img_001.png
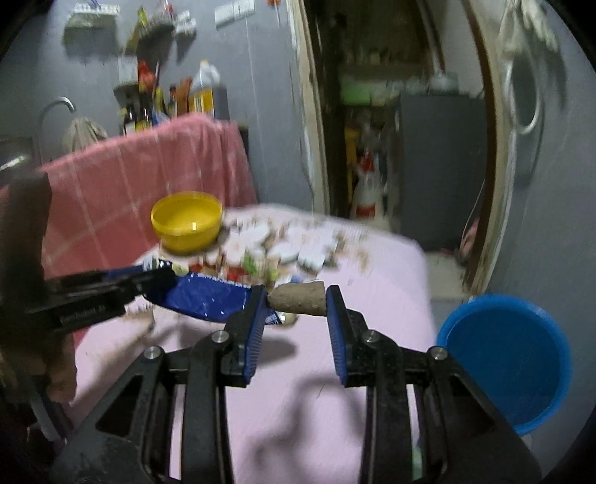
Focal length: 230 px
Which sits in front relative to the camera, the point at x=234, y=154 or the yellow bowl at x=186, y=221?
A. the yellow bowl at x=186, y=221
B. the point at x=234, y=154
A
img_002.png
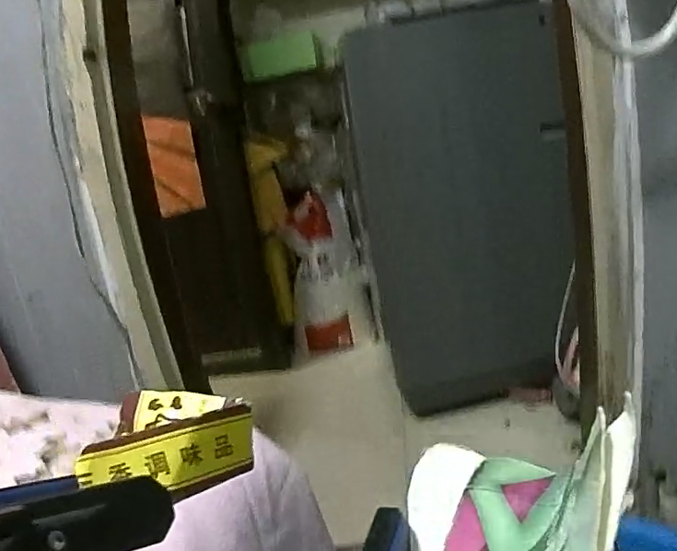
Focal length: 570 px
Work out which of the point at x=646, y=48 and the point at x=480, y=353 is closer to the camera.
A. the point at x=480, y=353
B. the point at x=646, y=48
B
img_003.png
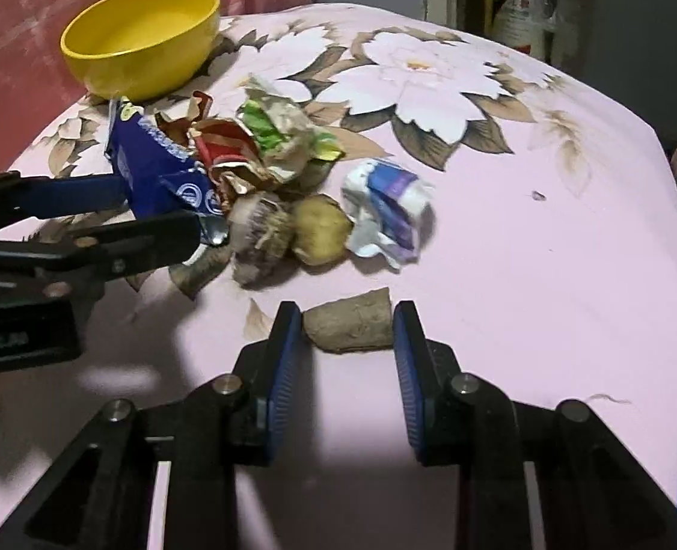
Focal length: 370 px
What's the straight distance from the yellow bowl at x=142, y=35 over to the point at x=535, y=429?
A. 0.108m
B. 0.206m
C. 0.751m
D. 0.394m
D
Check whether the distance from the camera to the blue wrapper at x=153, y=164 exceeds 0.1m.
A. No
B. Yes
B
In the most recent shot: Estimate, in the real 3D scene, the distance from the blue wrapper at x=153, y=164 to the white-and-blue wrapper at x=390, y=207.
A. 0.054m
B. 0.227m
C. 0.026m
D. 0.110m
D
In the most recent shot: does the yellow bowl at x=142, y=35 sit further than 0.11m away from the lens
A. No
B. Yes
B
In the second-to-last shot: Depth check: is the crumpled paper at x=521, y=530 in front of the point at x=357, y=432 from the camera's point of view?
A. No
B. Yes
B
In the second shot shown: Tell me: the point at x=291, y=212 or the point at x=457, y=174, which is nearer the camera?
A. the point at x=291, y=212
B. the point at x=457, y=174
B
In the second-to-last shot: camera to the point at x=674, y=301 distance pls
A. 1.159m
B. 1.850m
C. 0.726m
C
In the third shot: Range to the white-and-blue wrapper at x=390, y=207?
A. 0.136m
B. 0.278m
A
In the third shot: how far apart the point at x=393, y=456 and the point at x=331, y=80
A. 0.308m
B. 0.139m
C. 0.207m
C
